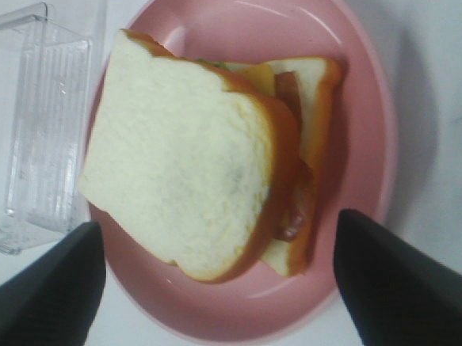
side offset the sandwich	Left: 0.4 in
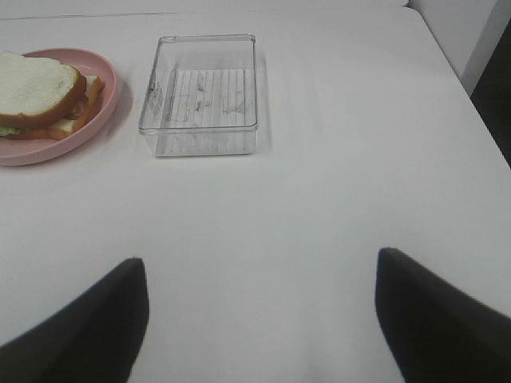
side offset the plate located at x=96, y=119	Left: 7.1 in
